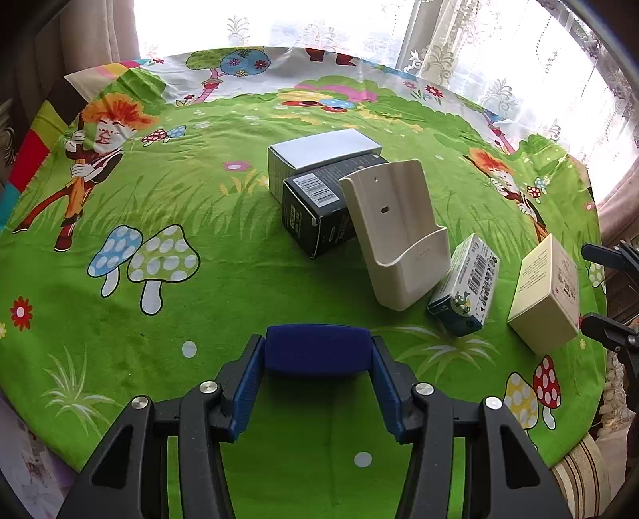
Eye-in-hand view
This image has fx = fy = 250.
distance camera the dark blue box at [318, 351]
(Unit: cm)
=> approximately 10.5 cm
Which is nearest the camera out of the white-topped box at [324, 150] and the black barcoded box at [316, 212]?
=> the black barcoded box
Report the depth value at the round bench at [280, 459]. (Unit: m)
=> approximately 0.099 m
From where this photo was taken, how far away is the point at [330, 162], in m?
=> approximately 0.154 m
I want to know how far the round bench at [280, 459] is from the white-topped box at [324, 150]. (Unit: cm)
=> approximately 19.2 cm
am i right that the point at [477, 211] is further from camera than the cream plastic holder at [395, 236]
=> yes
